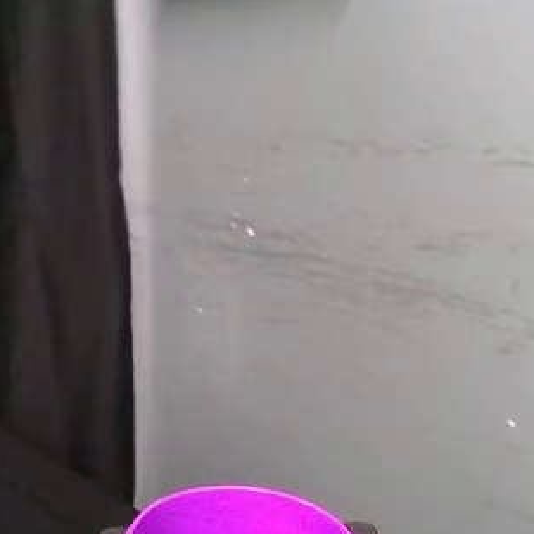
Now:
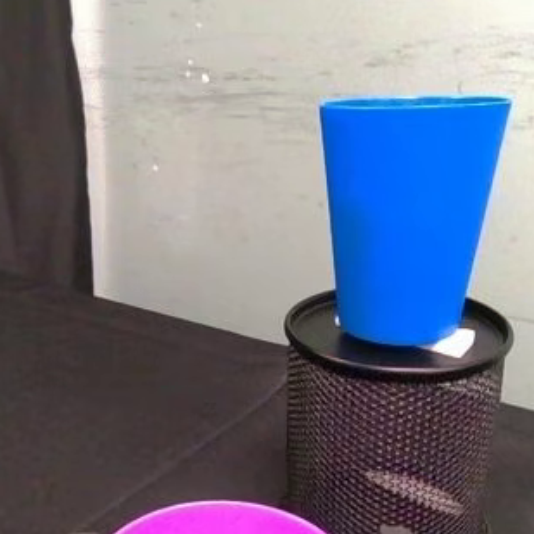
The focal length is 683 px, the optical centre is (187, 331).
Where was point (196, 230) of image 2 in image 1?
[237, 377]
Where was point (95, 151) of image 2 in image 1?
[142, 283]
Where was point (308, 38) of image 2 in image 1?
[356, 211]
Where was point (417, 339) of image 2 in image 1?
out of view
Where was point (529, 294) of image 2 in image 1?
out of view
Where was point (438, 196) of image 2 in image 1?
out of view
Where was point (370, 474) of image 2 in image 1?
out of view
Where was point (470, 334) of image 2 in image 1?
out of view
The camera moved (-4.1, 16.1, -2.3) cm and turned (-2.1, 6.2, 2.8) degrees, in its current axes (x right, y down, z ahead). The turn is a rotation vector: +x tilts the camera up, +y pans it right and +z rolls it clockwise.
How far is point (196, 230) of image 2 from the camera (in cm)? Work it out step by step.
In image 1: (237, 377)
Lens distortion: small
Without the rotation = (237, 377) rotated by (2.1, -6.2, -2.8) degrees = (165, 351)
Disparity in y = 351 - 230 = 121 px
Pixels from centre = 351 - 331 = 20 px
Depth = (focal length * move down - pixels from centre * move ahead) / disparity = (683 * 16.1 - 20 * (-2.3)) / 121 = (10996.3 - (-46)) / 121 = 11042.3 / 121 = 91.3 cm
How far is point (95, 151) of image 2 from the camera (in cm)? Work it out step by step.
In image 1: (142, 283)
Lens distortion: small
Without the rotation = (142, 283) rotated by (2.1, -6.2, -2.8) degrees = (64, 261)
Disparity in y = 261 - 151 = 110 px
Pixels from centre = 261 - 331 = -70 px
Depth = (focal length * move down - pixels from centre * move ahead) / disparity = (683 * 16.1 - (-70) * (-2.3)) / 110 = (10996.3 - 161) / 110 = 10835.3 / 110 = 98.5 cm
